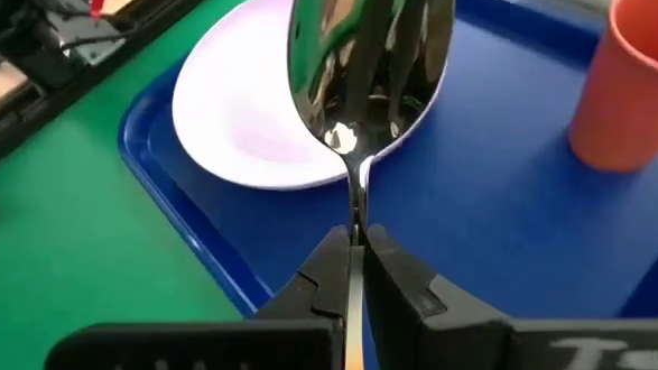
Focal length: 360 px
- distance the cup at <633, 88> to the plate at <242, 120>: 287 mm.
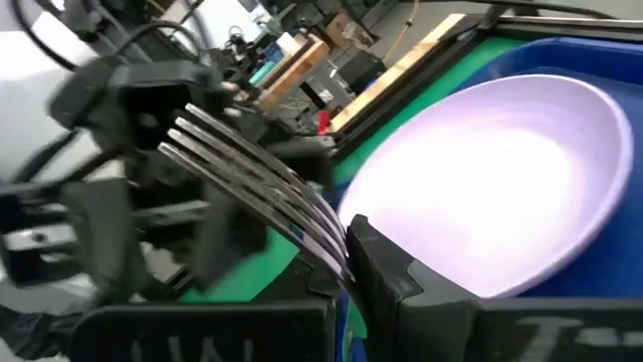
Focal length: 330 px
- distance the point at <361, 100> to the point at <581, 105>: 408 mm.
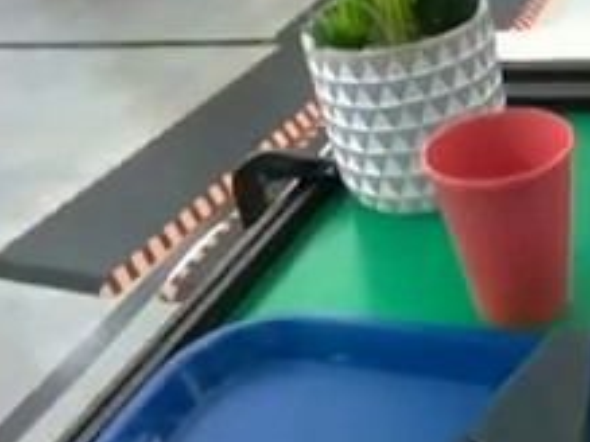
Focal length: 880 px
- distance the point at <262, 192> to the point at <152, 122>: 2824 mm.
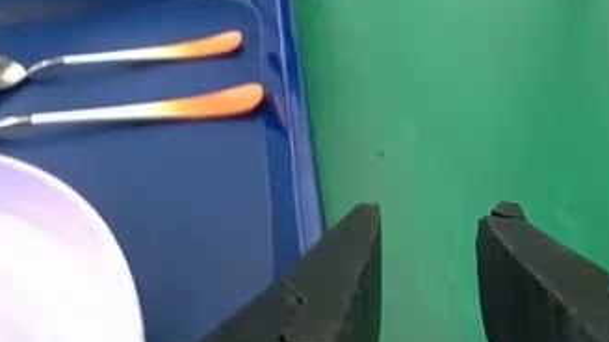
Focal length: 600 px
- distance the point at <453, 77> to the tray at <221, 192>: 136 mm.
